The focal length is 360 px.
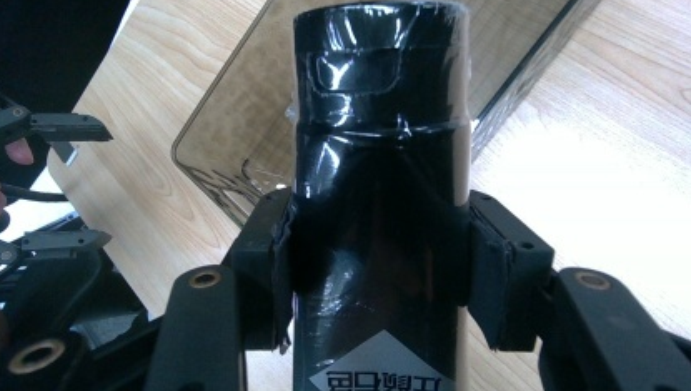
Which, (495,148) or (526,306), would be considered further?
(495,148)

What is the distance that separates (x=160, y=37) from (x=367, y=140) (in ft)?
1.257

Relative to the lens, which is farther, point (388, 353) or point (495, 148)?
point (495, 148)

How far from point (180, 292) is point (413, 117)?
0.178 feet

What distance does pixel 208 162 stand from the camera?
0.894 ft

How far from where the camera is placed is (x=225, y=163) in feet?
0.956

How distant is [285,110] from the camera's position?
0.303m

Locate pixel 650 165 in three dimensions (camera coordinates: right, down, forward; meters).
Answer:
(0.178, -0.018, 0.211)

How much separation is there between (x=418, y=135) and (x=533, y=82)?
0.203 meters

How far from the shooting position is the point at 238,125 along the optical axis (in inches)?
10.94

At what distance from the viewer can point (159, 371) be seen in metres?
0.048

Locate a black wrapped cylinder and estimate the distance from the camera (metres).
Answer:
[380, 162], 0.072 metres

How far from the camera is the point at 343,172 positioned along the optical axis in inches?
2.92

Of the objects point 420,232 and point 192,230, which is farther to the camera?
point 192,230

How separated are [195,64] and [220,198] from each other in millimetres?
181

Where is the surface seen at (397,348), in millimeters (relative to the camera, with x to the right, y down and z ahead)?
(11, 33, 78)

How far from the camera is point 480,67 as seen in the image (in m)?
0.248

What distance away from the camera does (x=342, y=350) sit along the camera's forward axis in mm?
79
